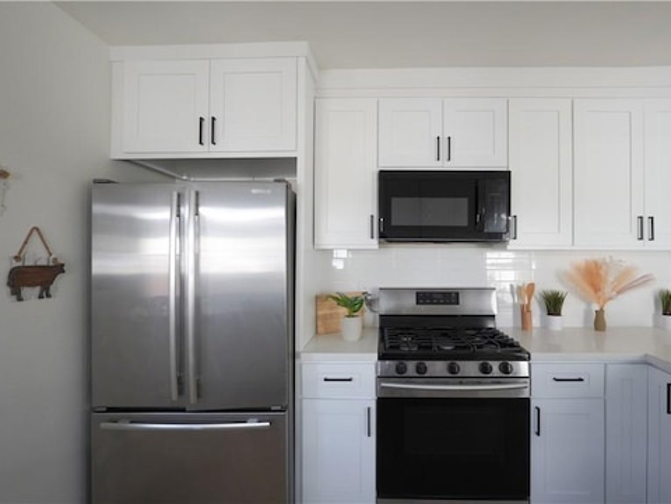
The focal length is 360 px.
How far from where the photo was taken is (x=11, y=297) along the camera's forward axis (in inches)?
62.9

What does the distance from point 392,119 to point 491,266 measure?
3.84 ft

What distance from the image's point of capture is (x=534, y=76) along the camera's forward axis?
203 centimetres

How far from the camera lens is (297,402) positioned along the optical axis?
1.85 m

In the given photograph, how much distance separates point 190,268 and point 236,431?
2.60ft

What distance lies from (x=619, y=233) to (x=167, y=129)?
265cm

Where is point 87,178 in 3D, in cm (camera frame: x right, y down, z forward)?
(-121, -37, 197)

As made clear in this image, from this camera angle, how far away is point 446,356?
5.71 ft

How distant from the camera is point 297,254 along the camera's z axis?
1923mm

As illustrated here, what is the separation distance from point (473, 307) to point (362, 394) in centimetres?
98

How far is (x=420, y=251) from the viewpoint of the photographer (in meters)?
2.44

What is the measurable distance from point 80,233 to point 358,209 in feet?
4.64

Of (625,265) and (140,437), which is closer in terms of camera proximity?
(140,437)

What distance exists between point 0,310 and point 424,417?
182cm

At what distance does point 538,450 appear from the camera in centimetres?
168

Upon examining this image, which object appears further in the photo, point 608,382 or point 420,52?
point 420,52

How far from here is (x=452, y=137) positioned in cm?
211

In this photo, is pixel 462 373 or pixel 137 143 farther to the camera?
pixel 137 143

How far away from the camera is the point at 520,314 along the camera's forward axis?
7.57 ft

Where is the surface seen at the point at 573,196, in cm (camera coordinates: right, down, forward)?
(144, -33, 203)

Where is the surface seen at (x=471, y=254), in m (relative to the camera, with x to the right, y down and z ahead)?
(0.94, 0.01, 2.39)
